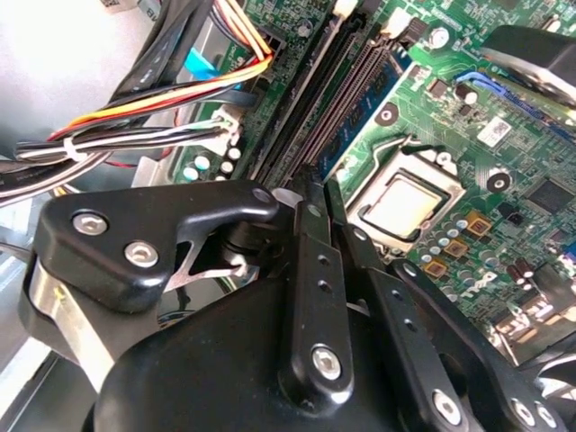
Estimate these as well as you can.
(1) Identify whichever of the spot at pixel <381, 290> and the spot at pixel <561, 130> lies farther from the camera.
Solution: I think the spot at pixel <561, 130>.
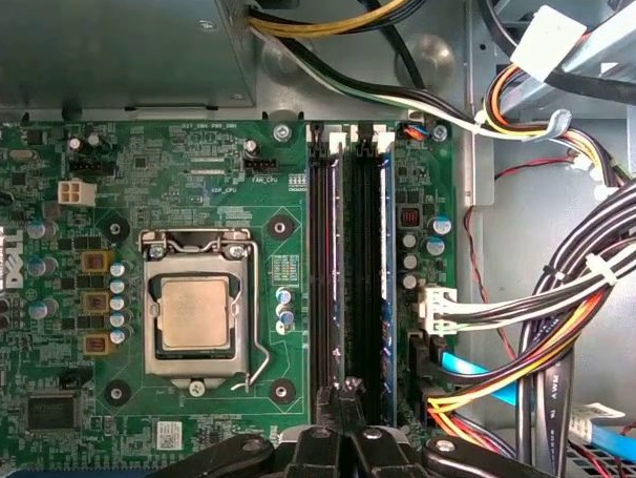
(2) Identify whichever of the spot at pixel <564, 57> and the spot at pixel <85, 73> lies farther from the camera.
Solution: I think the spot at pixel <85, 73>.
